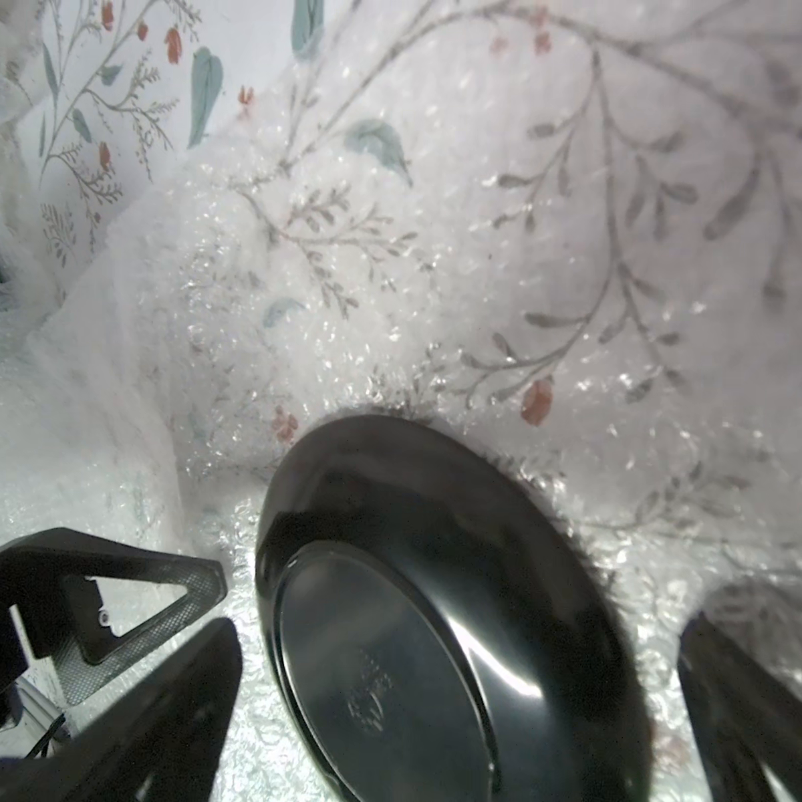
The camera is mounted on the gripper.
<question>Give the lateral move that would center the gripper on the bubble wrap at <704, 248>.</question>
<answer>Right by 1.8 in</answer>
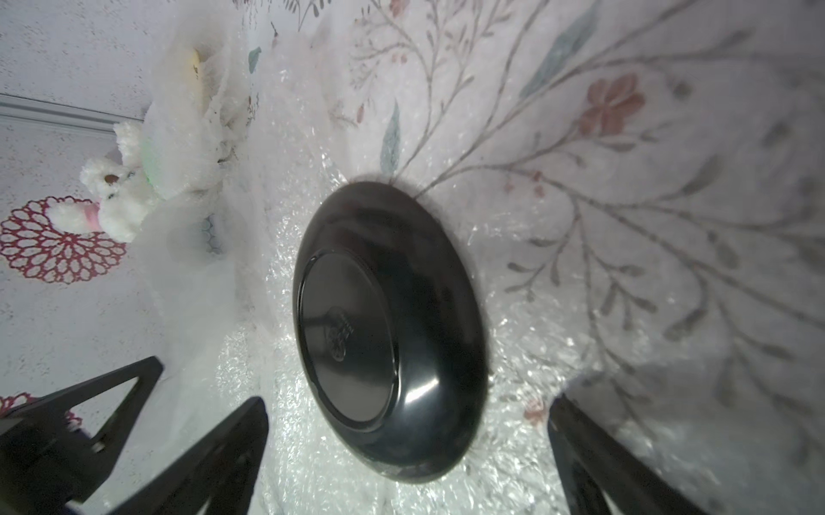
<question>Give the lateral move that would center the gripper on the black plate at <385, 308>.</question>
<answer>Left by 0.4 in</answer>
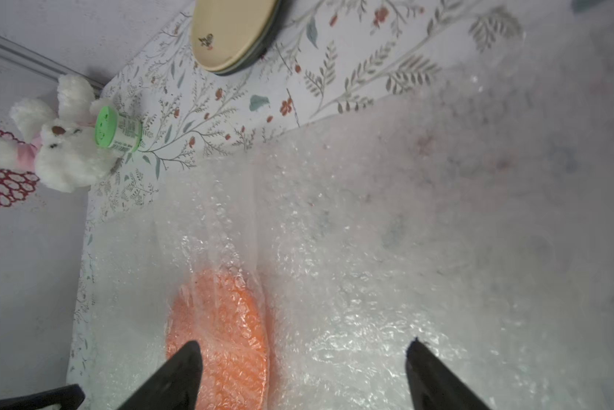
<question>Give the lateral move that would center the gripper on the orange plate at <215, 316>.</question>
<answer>Left by 3.8 in</answer>
